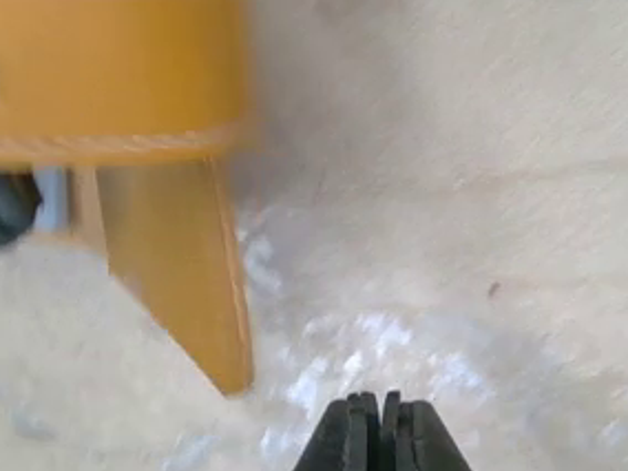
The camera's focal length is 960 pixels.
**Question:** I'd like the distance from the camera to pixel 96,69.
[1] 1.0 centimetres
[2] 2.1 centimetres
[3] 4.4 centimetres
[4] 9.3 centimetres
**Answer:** 4

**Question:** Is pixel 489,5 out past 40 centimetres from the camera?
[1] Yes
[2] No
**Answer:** 2

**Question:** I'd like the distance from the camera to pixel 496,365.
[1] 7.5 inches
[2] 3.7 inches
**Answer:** 1

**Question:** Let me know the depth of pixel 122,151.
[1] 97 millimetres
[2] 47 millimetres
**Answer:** 1

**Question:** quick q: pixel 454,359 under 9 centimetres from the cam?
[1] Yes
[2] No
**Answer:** 2

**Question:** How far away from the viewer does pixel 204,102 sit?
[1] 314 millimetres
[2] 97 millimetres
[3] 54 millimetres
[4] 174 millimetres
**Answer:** 2

